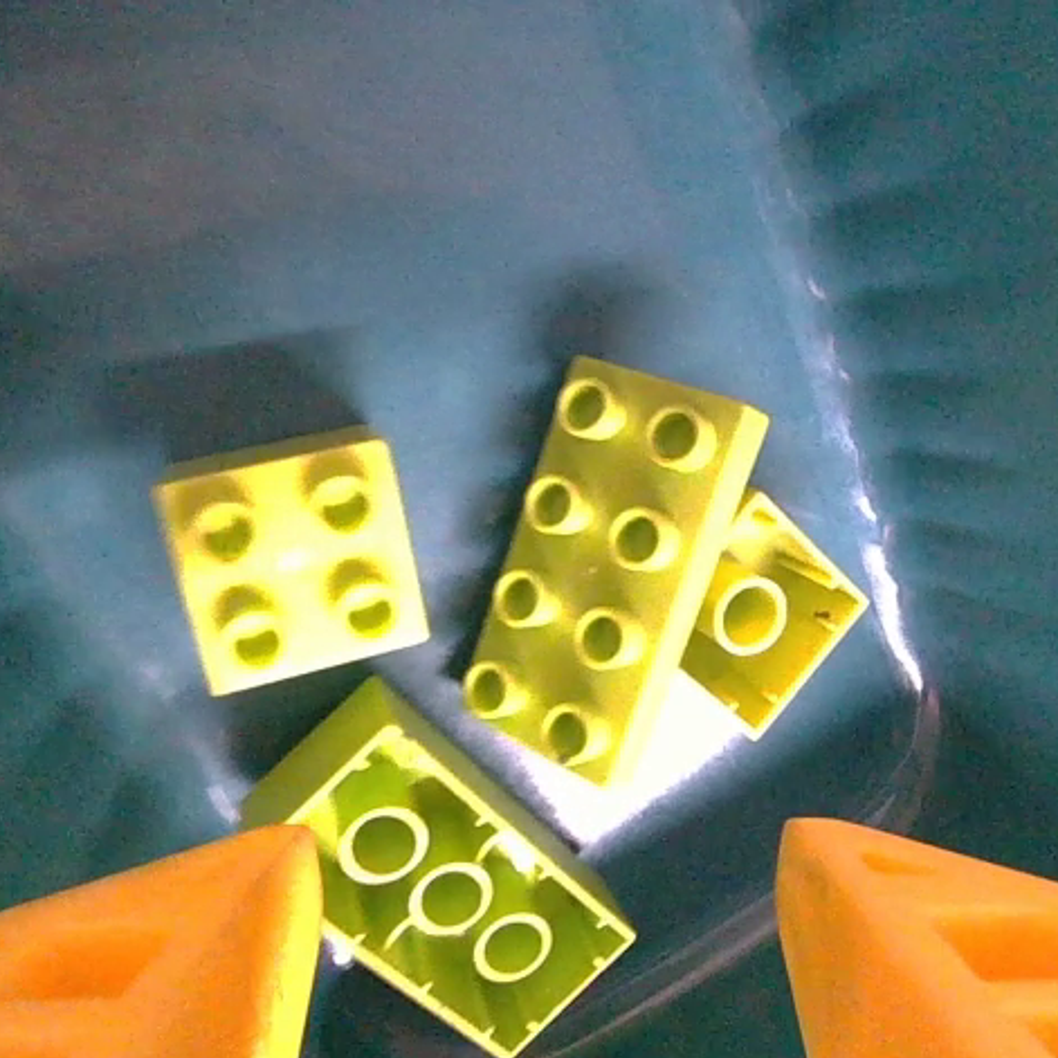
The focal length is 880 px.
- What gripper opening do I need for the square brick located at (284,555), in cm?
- Something like 3.2 centimetres.
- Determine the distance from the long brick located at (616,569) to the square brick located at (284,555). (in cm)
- About 4.9 centimetres apart.
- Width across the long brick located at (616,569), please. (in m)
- Best guess: 0.032 metres.
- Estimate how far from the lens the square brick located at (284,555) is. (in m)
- It's about 0.121 metres away.
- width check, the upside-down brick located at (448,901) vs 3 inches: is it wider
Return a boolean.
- False
